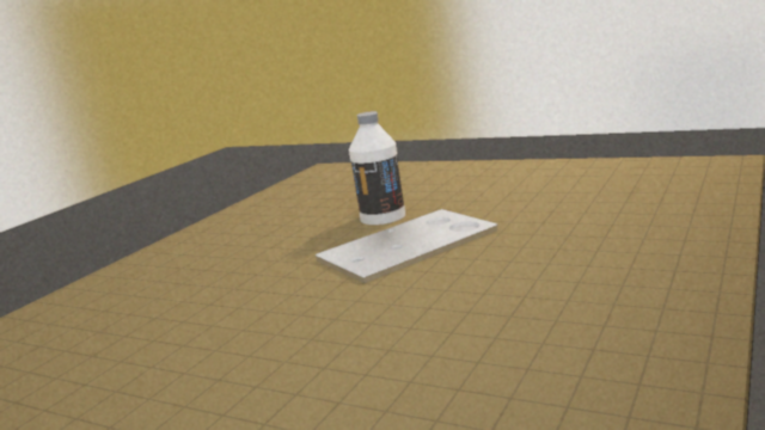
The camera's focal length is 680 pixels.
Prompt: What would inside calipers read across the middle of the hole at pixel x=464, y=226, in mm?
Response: 42 millimeters.

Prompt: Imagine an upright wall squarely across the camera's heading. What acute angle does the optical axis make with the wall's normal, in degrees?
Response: 17 degrees.

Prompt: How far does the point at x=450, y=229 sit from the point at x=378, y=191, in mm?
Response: 130 millimeters.

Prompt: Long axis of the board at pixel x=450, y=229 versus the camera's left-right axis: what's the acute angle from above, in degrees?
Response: 34 degrees.

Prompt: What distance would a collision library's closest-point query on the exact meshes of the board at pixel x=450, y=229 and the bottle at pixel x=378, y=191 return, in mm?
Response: 42 millimeters.

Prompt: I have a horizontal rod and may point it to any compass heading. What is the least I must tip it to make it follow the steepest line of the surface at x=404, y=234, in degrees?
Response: 0 degrees.

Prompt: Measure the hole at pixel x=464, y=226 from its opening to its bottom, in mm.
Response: 5 millimeters.

